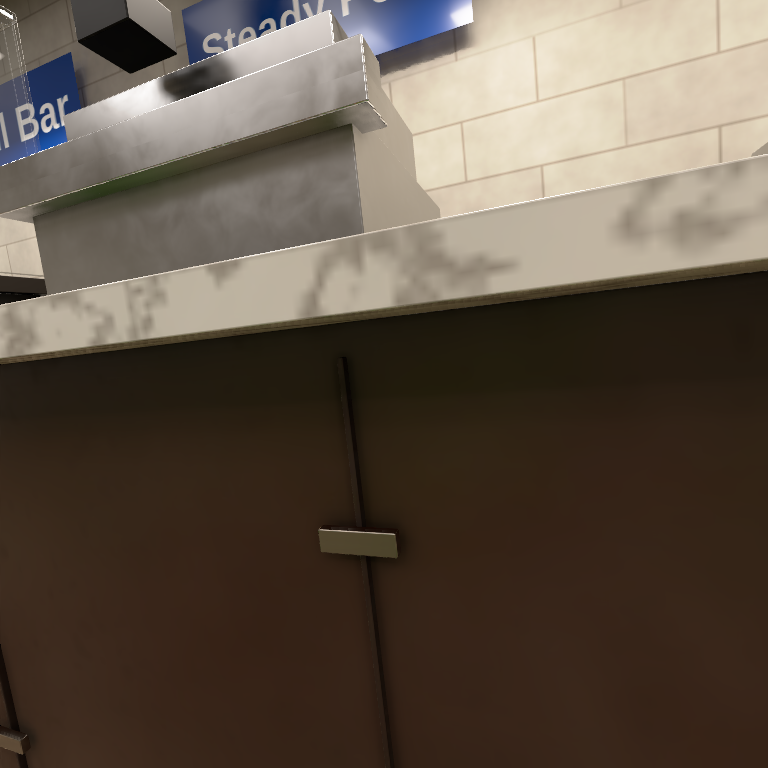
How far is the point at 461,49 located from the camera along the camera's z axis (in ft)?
5.321

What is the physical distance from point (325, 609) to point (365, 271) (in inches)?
17.85

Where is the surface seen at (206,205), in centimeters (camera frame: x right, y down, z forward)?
(-21.3, -21.4, 51.4)

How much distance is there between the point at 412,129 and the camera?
1722 millimetres

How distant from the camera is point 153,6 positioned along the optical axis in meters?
0.500

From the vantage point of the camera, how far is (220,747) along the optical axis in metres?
0.669

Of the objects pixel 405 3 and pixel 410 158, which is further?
pixel 405 3

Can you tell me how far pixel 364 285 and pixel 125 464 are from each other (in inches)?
20.77

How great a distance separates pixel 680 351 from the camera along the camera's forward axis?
393 mm

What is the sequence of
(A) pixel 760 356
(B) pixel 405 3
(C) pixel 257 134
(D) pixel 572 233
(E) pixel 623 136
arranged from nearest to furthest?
(D) pixel 572 233, (A) pixel 760 356, (C) pixel 257 134, (E) pixel 623 136, (B) pixel 405 3

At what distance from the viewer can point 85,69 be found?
7.251ft

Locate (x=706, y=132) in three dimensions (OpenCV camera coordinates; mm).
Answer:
(1066, -831, 1417)

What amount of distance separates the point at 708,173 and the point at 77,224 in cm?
70.1

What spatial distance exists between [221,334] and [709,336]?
0.480m

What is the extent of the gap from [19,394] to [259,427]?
464 mm

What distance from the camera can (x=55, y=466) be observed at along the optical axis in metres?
0.703

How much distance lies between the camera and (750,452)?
1.269ft

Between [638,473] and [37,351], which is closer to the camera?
[638,473]

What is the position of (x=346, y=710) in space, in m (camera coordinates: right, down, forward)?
(-0.051, 0.440, 0.578)

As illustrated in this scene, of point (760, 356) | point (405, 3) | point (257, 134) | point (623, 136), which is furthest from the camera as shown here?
point (405, 3)

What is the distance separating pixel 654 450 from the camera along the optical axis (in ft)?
1.352

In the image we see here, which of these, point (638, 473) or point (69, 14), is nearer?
point (638, 473)

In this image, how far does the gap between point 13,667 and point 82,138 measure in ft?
3.162
